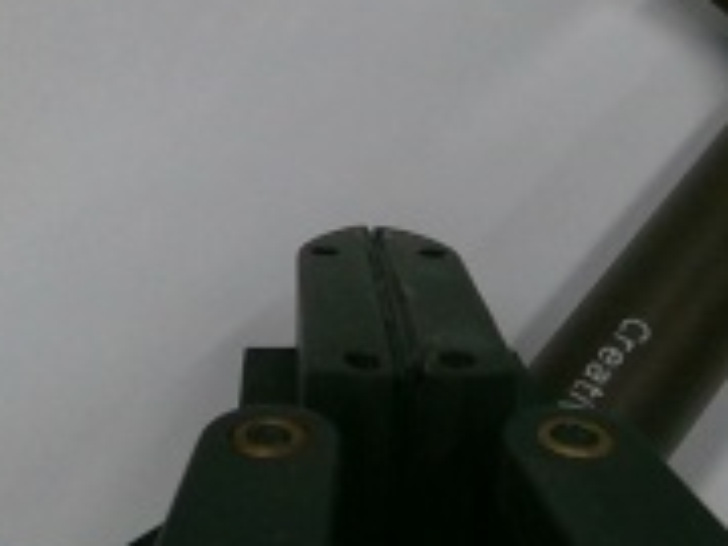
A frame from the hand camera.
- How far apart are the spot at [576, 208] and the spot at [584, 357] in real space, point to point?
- That's roughly 3.8 centimeters.
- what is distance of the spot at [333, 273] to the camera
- 9.8 centimeters or so.
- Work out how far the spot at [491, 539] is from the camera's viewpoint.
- 8.0 centimeters from the camera.
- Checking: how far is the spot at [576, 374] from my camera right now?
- Close to 9.5 centimeters.
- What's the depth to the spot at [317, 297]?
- Estimated at 9.2 centimeters.
